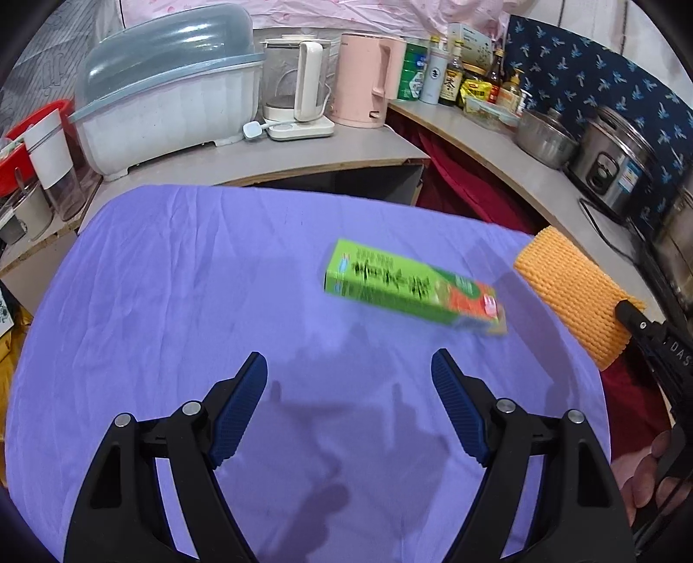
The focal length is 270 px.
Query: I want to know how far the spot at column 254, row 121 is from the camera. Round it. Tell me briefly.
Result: 45 cm from the camera.
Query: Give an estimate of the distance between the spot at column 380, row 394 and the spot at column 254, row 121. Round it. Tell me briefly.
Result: Best guess: 54 cm.
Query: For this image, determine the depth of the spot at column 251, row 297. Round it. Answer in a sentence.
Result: It's 21 cm away.
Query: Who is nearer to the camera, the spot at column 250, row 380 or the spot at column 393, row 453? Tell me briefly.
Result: Going with the spot at column 250, row 380.
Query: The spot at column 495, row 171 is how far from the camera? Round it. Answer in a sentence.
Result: It's 41 cm away.
